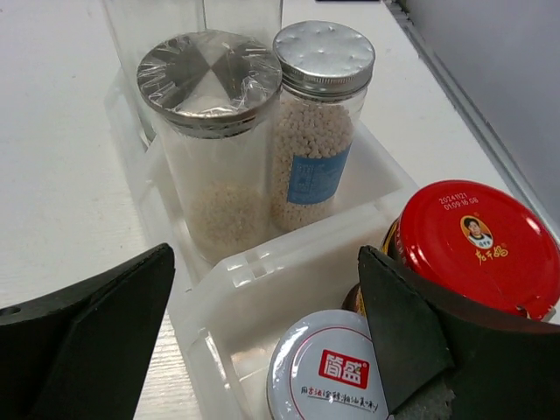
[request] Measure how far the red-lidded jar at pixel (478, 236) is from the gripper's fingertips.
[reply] 88 millimeters
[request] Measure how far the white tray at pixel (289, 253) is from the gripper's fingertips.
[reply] 58 millimeters
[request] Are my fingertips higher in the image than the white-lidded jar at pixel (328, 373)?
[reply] yes
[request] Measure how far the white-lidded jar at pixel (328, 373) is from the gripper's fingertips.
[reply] 57 millimeters
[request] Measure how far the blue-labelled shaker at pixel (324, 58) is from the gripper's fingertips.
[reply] 109 millimeters
